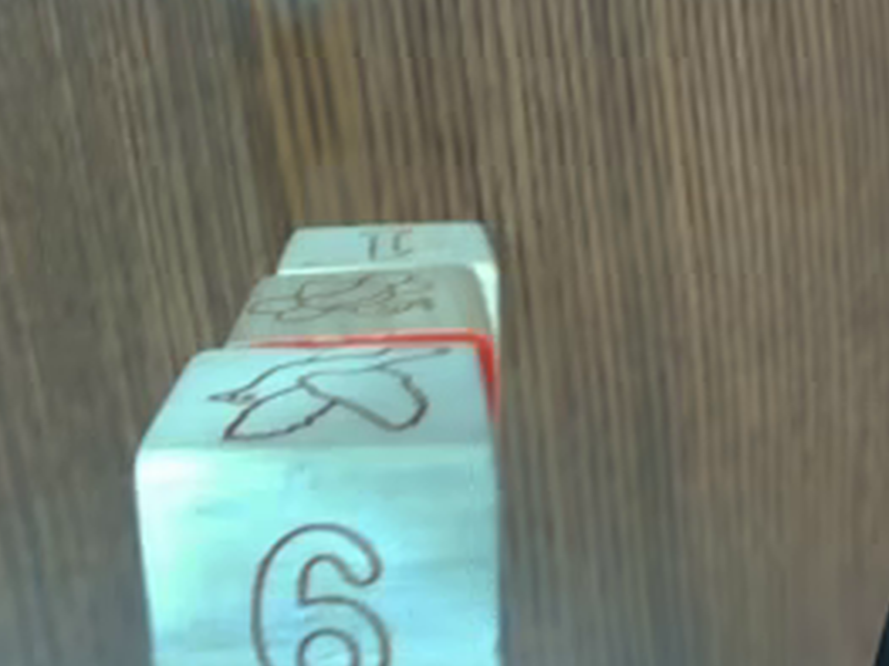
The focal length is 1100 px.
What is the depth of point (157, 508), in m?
0.09
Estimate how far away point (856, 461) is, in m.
0.18
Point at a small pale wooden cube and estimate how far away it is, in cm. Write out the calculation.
Location: (316, 491)
Edges: (143, 552), (495, 552)
Apparent size = 495 - 143 = 352 px
Physical size ≈ 3.0 cm
Depth = focal length × physical size / apparent size = 1100 × 3.0 / 352 = 9.4 cm
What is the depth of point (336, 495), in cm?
9.1
